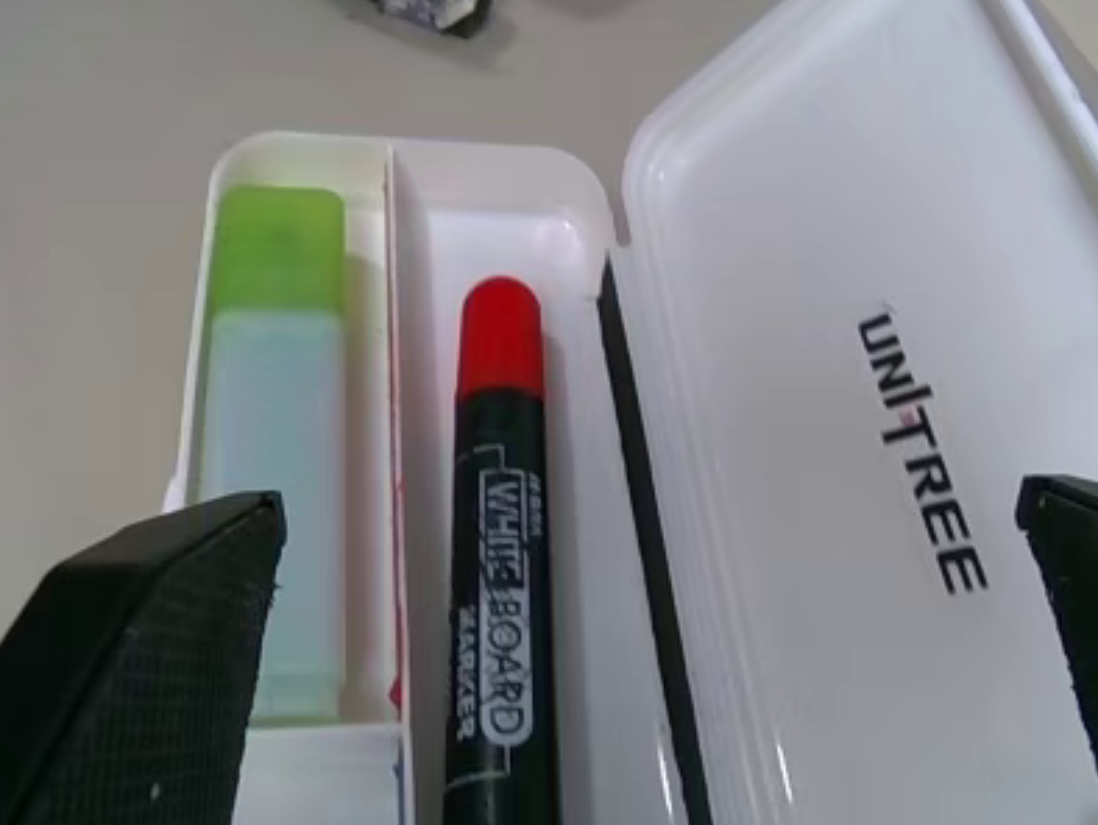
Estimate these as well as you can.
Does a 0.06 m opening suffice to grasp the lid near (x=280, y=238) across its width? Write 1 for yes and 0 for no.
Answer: 1
